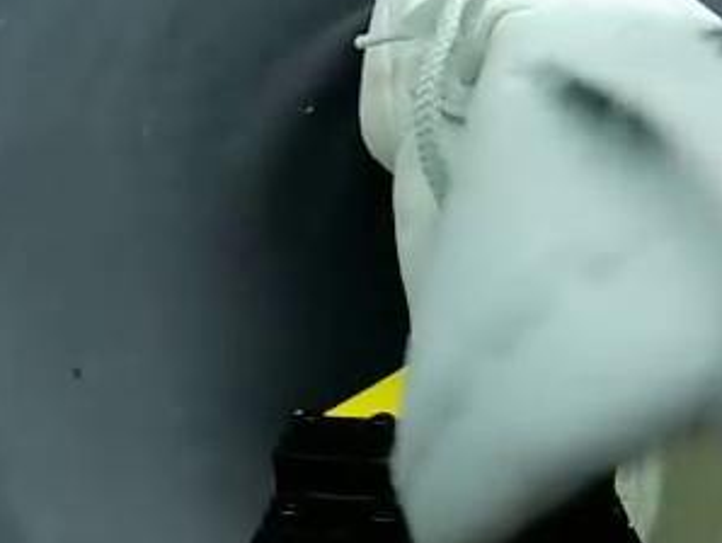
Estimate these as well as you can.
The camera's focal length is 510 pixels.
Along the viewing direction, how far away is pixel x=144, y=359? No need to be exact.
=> around 176 mm
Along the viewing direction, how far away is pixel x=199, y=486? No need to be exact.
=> around 175 mm
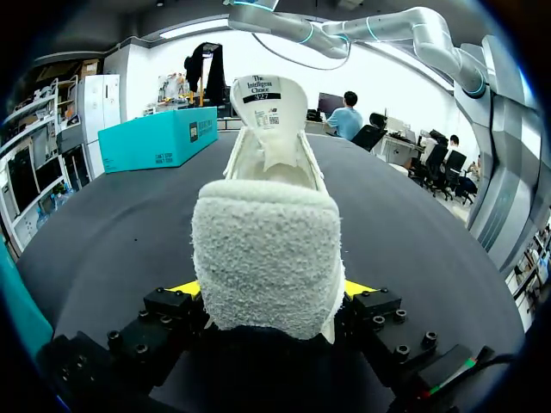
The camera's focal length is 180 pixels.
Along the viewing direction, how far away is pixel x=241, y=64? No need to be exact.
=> around 2231 mm
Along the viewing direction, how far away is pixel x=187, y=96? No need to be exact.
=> around 2452 mm
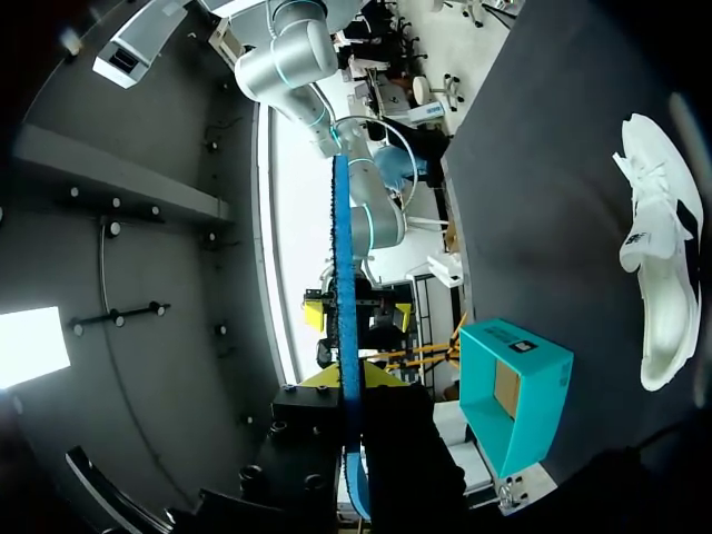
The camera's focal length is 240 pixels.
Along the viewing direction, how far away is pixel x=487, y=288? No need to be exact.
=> around 697 mm
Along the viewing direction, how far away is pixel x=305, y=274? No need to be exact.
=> around 3270 mm
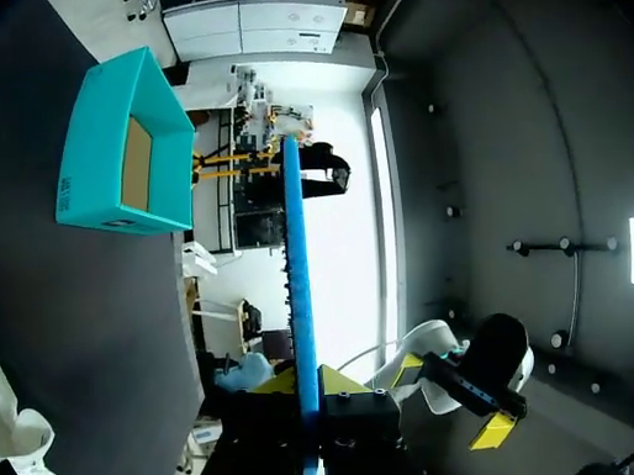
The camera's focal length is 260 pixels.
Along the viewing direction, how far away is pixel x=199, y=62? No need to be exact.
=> around 2440 mm
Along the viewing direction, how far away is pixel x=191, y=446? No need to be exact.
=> around 1814 mm
